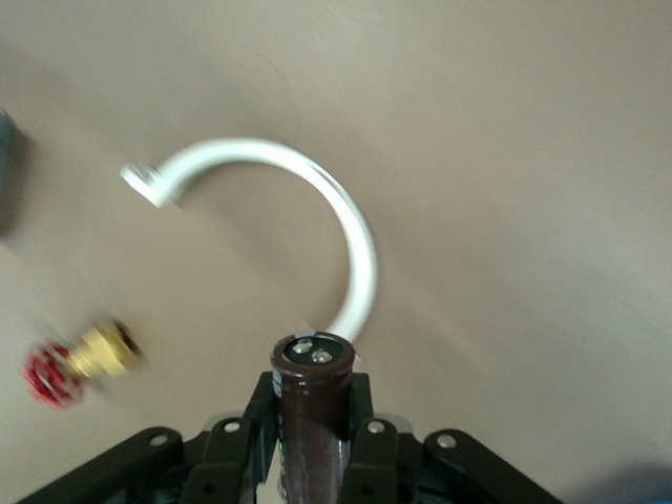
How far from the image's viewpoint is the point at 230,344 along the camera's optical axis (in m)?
0.315

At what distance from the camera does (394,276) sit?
0.899 feet

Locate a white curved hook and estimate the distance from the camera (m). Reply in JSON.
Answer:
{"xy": [347, 214], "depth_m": 0.246}

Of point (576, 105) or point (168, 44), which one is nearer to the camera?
point (576, 105)

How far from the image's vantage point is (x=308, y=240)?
27.8 cm

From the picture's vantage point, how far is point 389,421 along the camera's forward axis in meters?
0.121

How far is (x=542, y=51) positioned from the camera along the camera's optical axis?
220 millimetres

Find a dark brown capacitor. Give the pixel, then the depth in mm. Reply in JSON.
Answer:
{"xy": [311, 403], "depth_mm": 132}

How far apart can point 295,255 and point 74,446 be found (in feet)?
1.004

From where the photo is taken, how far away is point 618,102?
0.723 ft

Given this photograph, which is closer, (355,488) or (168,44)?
(355,488)

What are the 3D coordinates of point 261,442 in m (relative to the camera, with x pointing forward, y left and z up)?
(0.127, 0.024, -0.058)

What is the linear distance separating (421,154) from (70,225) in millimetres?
268

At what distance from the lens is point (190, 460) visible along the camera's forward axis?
4.36 inches

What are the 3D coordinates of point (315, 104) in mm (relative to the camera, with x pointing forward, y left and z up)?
(250, 15, 94)

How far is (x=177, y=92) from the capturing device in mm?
265

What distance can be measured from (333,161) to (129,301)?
200mm

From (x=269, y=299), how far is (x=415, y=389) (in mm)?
125

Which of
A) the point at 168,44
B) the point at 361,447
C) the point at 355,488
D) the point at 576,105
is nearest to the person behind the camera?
the point at 355,488
